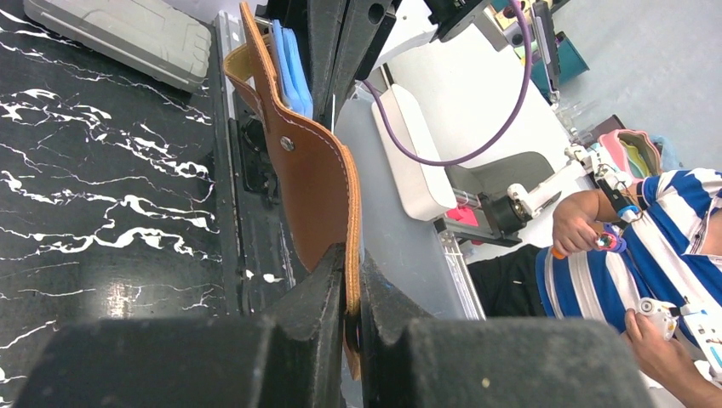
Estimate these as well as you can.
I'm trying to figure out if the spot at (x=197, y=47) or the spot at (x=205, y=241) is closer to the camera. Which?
The spot at (x=205, y=241).
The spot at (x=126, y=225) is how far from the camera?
0.392m.
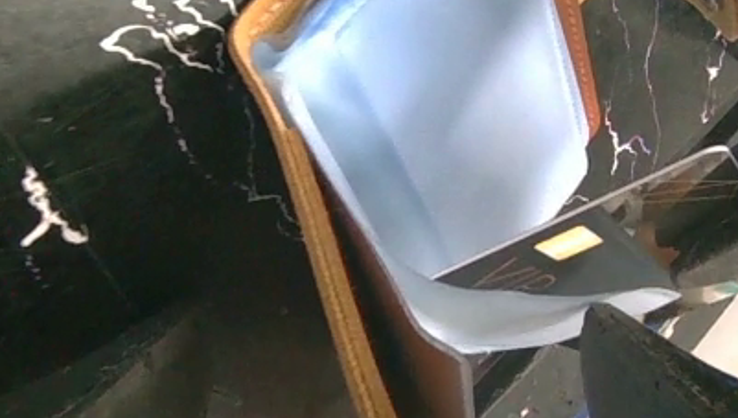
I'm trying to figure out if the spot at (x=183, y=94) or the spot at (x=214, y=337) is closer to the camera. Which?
The spot at (x=183, y=94).
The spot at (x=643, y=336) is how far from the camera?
0.117m.
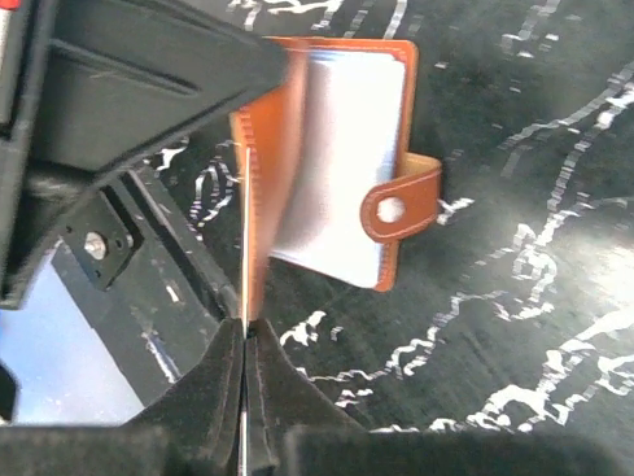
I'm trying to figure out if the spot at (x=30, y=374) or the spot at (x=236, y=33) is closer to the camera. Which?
The spot at (x=236, y=33).
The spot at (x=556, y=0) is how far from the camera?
0.190m.
